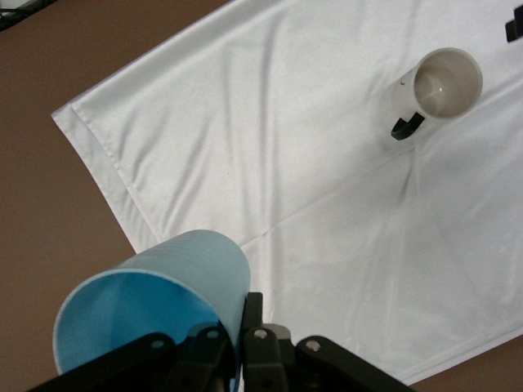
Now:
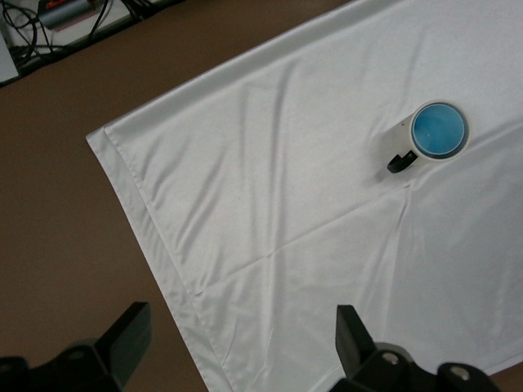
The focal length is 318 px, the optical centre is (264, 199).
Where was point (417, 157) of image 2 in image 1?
[423, 119]
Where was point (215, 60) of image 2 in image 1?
[190, 18]
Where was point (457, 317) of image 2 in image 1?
[467, 286]
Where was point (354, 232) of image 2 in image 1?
[355, 203]
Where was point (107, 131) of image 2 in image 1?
[75, 106]
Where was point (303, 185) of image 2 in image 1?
[298, 155]
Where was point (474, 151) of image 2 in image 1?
[485, 106]
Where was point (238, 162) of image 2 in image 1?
[224, 133]
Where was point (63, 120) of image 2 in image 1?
[24, 97]
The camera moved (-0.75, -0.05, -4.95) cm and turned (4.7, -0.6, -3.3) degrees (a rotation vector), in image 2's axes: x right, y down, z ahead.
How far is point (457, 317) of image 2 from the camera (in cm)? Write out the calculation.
Same point in image 1: (467, 286)
Lens distortion: small
Corrected for the turn = (467, 286) rotated by (-4.7, 0.6, 3.3) degrees = (471, 328)
Shift in x = 471 − 457 = 14 px
Pixels from centre = 471 − 264 = 207 px
Depth = (focal length × move right − pixels from centre × move ahead) ÷ shift = (318 × (-0.75) − 207 × (-4.95)) ÷ 14 = (-238.5 − (-1024.65)) ÷ 14 = 786.15 ÷ 14 = 56.2 cm
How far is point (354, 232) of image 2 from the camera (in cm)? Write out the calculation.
Same point in image 1: (355, 203)
Lens distortion: small
Corrected for the turn = (355, 203) rotated by (-4.7, 0.6, 3.3) degrees = (358, 235)
Shift in x = 358 − 354 = 4 px, too small to triangulate
Depth ≈ 56.2 cm
